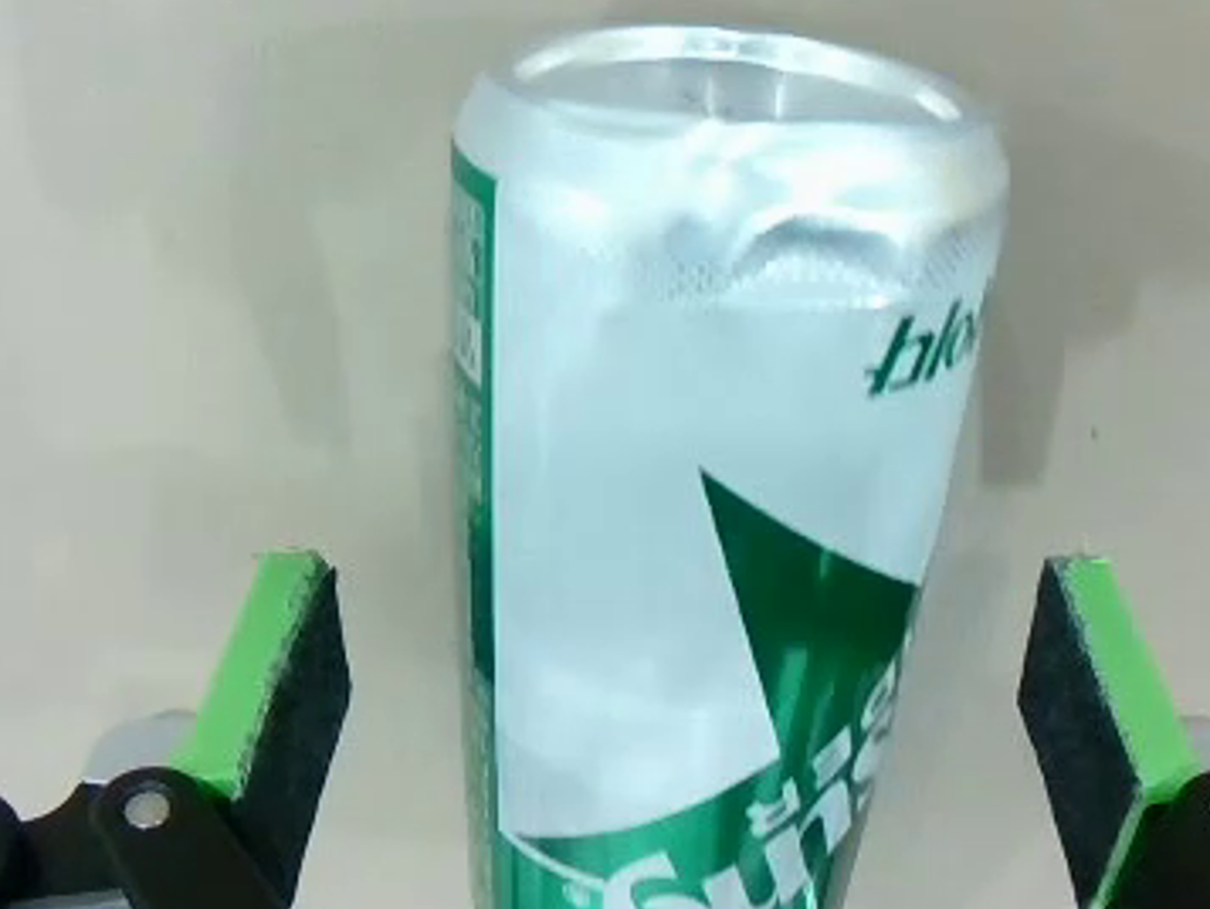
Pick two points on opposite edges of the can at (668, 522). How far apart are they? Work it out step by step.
Actual size ~ 4.6 cm
Endpoints: (462, 522), (937, 522)
Size in pixels = 937 - 462 = 475 px
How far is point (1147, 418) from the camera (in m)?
0.156
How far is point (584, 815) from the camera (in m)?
0.119
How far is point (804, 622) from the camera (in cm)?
11.0
